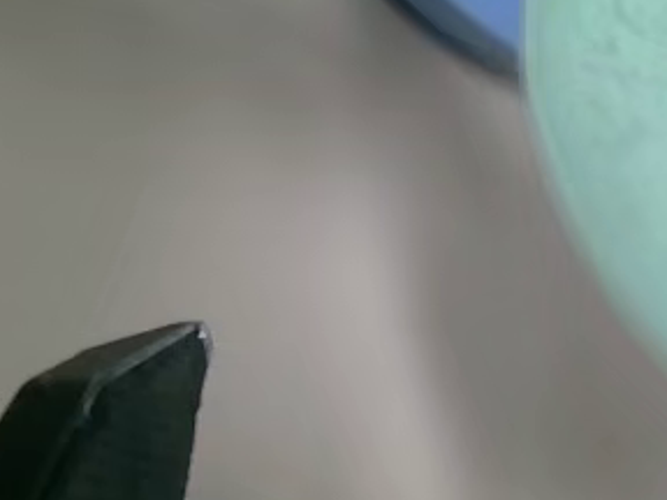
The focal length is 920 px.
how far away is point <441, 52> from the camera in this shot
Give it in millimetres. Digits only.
388
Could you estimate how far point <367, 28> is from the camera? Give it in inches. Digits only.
14.3
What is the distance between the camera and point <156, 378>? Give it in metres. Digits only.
0.088
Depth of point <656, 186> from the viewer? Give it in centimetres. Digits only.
18.2
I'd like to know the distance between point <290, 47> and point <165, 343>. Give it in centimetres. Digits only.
25.0
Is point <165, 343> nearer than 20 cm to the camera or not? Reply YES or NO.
YES.
